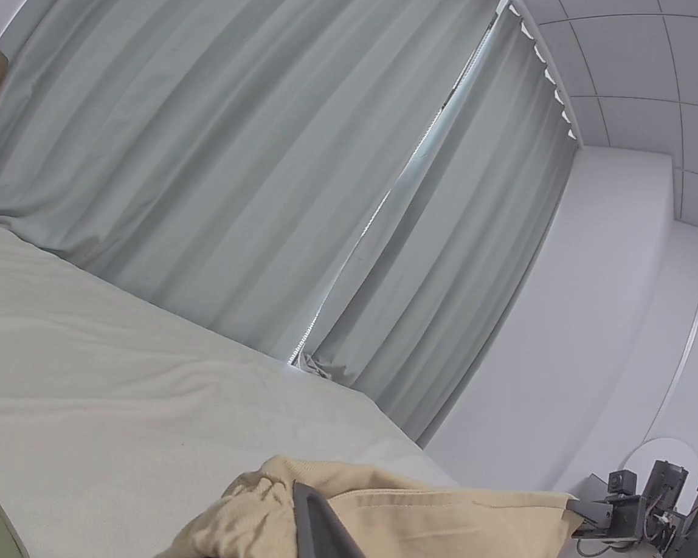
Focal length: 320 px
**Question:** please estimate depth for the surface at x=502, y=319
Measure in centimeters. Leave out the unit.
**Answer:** 219.4

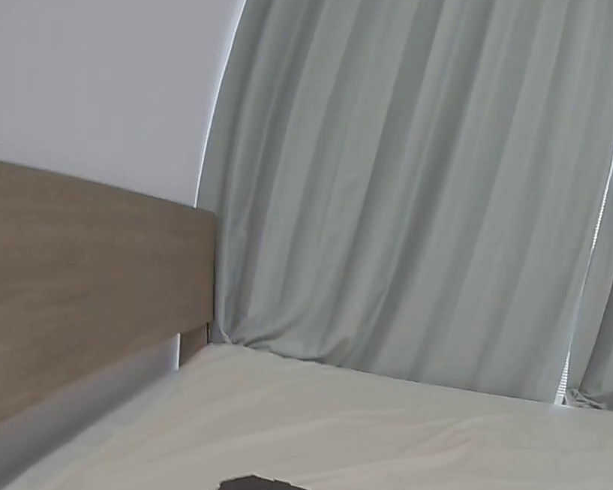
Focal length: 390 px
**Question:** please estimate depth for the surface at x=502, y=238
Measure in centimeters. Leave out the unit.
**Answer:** 135.0

